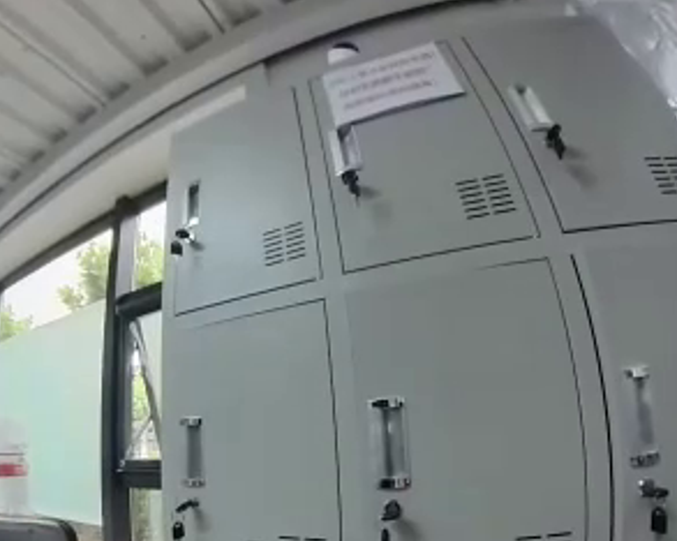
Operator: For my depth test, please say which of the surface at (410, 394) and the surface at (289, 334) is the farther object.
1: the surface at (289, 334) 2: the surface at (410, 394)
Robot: 1
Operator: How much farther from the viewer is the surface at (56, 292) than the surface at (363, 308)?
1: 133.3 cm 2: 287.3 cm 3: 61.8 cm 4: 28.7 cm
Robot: 1
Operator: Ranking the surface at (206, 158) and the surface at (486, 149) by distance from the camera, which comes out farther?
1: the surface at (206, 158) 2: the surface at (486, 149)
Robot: 1
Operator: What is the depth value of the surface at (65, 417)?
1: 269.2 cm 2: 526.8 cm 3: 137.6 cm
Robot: 3
